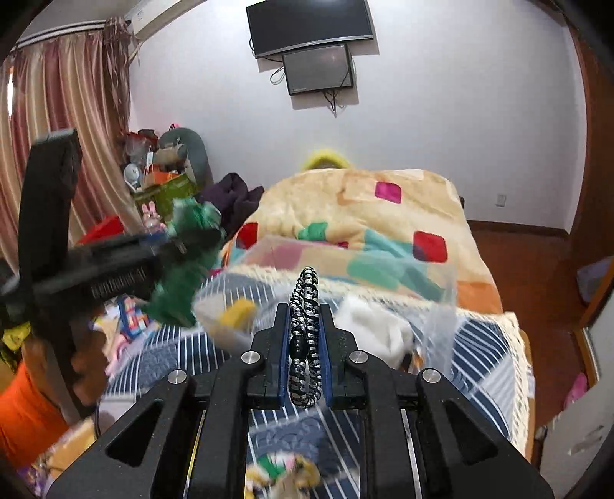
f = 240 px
Does the photo show a white cloth? (Y/N) Y
Check if the spot at pixel (228, 375) is closer to camera than the spot at pixel (333, 451). (Y/N) Y
Which object, the blue patterned table cover at (480, 346) or the spot at pixel (159, 213), has more distance to the camera? Don't guess: give "absent" if it isn't shown. The spot at pixel (159, 213)
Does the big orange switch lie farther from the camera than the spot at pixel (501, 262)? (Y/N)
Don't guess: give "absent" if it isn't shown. absent
